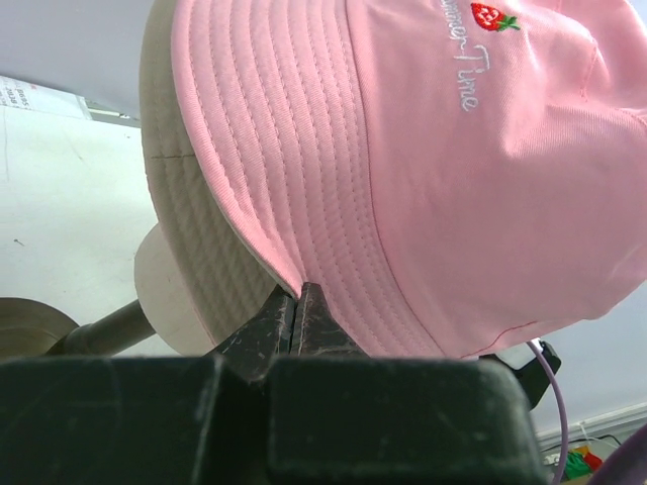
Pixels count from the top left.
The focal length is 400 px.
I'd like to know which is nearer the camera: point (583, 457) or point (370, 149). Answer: Measured from the camera, the closer of point (583, 457) and point (370, 149) is point (370, 149).
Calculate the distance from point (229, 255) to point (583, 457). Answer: The 3D distance between point (229, 255) and point (583, 457) comes to 42.2 in.
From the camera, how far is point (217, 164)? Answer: The depth of point (217, 164) is 4.8 in.
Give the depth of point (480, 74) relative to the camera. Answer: The distance between the camera and point (480, 74) comes out to 6.3 in.
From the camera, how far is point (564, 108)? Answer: The camera sees point (564, 108) at a depth of 6.6 in.
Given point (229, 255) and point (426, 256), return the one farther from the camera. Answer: Of point (229, 255) and point (426, 256), the one with the larger depth is point (426, 256).
